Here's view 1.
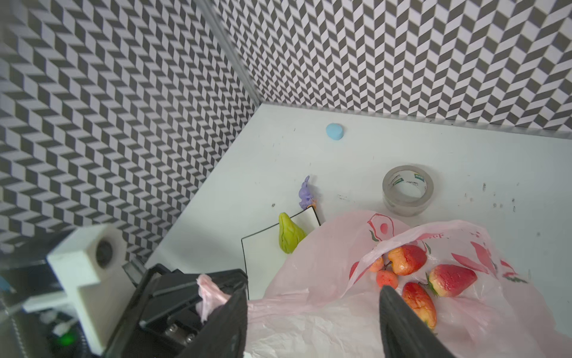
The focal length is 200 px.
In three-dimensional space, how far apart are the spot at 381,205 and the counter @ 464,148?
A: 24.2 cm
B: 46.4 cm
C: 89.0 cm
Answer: A
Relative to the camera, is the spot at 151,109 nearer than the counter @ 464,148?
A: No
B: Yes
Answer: A
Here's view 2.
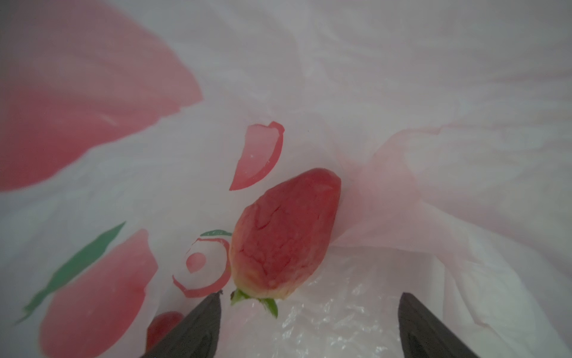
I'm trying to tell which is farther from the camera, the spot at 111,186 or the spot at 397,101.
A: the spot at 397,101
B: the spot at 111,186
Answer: B
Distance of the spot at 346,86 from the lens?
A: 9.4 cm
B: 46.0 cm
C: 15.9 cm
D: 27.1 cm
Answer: C
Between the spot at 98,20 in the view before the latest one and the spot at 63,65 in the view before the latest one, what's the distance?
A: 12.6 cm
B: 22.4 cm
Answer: A
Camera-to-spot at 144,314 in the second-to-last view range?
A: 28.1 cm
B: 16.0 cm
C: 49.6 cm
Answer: B
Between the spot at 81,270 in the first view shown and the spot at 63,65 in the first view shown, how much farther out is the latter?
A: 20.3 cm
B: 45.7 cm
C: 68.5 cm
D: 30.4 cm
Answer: D
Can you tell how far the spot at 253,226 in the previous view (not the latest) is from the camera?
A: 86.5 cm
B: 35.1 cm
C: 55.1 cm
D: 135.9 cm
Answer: C
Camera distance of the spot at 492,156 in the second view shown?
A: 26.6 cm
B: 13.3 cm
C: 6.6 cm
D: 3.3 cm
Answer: B
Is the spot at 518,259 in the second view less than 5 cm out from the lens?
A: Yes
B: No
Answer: B
